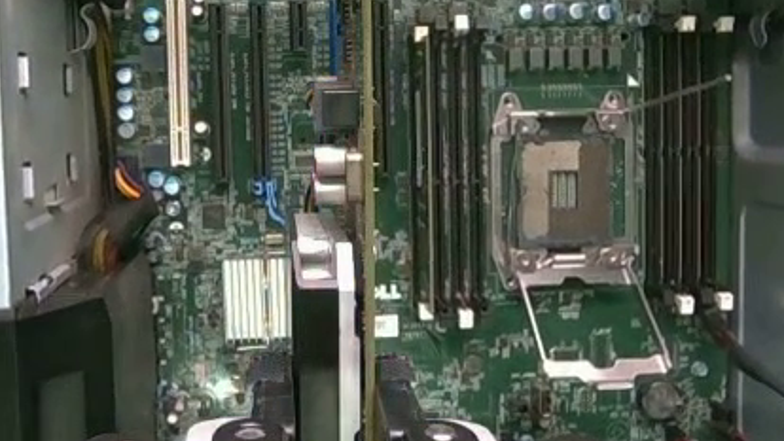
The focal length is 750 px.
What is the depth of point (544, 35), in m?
0.387
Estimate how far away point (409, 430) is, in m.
0.113
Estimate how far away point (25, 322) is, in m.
0.242
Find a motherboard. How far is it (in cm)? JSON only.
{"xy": [550, 36], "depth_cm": 38.7}
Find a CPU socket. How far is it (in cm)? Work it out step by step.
Position in the image: (563, 167)
Opposite edges: (552, 113), (593, 382)
Apparent size = √((593 − 552)² + (382 − 113)²) = 272 px
Real size ≈ 13.5 cm
Distance from the camera = focal length × real size / apparent size = 750 × 13.5 / 272 = 37.2 cm
